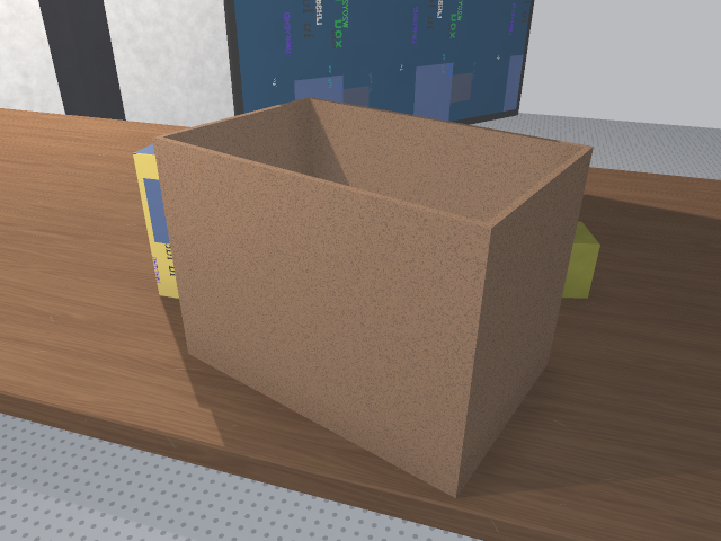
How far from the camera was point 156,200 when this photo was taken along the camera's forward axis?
60.8 centimetres

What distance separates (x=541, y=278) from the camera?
444 millimetres

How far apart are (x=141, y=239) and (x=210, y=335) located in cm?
33.3

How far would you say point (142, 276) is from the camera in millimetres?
711

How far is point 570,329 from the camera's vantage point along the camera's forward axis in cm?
61.7

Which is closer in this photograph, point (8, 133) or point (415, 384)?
point (415, 384)

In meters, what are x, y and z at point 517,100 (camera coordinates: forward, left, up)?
(0.963, -0.267, 0.288)

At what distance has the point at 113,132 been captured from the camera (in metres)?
1.288

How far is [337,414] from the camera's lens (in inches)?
18.40

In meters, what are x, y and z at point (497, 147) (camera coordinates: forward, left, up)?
(0.502, -0.121, 0.109)

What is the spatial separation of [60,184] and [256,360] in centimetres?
68.9

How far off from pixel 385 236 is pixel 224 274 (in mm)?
180

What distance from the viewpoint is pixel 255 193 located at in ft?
1.381

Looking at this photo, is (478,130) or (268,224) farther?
(478,130)

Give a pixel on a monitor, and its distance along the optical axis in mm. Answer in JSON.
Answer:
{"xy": [381, 54], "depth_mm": 765}

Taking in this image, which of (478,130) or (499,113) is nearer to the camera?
(478,130)

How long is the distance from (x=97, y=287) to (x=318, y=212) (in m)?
0.416

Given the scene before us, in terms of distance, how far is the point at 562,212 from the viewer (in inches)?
17.27
